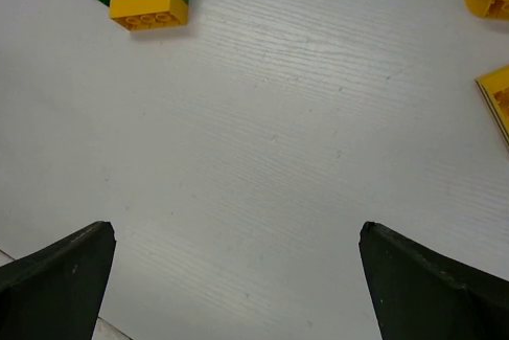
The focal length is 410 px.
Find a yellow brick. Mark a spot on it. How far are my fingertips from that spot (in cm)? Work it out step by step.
Where the fingertips would meet: pixel (234, 231), depth ≈ 14.9 cm
Yellow brick: pixel (156, 9), depth ≈ 35.2 cm
Ahead = object depth − fingertip depth = 35.2 − 14.9 = 20.3 cm
Right of the fingertips ≈ -6.7 cm
Down from the fingertips ≈ -16.1 cm
Total distance = √(ahead² + right² + down²) = √(20.3² + (-6.7)² + (-16.1)²) = 26.8 cm
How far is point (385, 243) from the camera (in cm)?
12.4
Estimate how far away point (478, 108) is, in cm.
28.3
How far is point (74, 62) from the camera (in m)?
0.422
